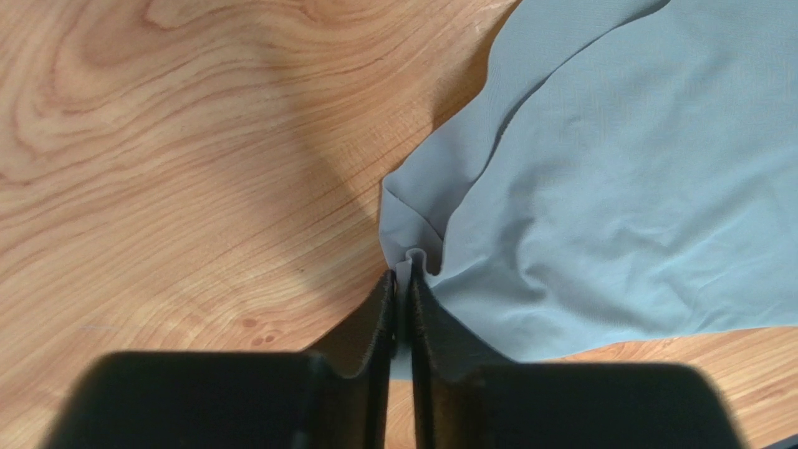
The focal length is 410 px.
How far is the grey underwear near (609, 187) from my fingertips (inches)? Around 3.2 inches
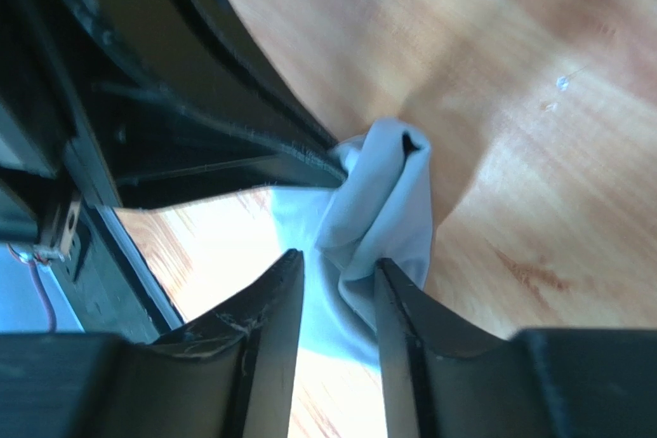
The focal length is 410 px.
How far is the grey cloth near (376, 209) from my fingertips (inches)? Around 1.0 inches
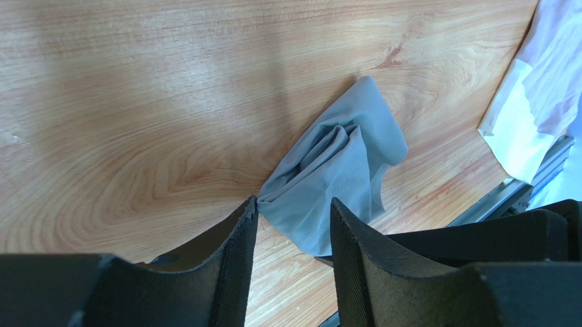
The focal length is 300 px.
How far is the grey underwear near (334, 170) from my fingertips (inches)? Around 1.1 inches
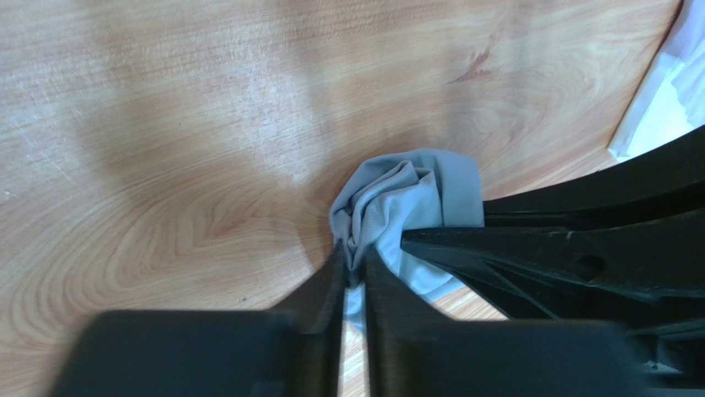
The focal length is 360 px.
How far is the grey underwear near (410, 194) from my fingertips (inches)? Around 1.2 inches
